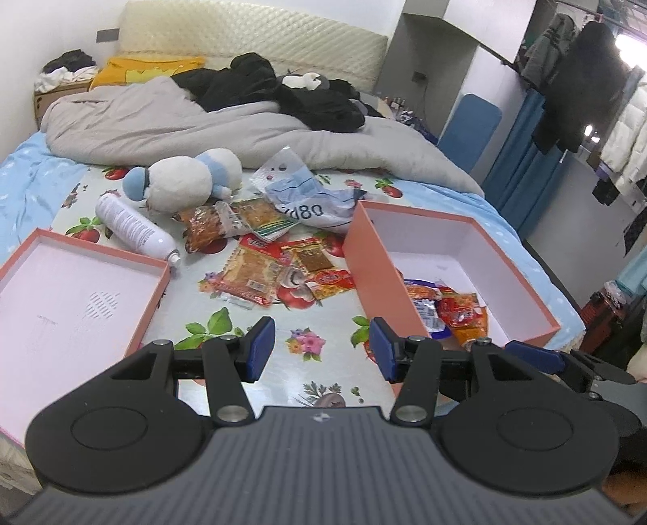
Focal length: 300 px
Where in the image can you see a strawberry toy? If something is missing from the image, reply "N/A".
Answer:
N/A
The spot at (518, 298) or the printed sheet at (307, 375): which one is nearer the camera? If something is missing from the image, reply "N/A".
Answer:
printed sheet at (307, 375)
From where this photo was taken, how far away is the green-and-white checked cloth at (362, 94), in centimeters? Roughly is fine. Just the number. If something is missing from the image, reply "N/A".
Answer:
N/A
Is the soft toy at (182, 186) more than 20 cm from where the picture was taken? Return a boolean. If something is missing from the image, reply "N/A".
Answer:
True
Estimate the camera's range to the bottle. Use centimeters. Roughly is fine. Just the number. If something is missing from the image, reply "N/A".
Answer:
44
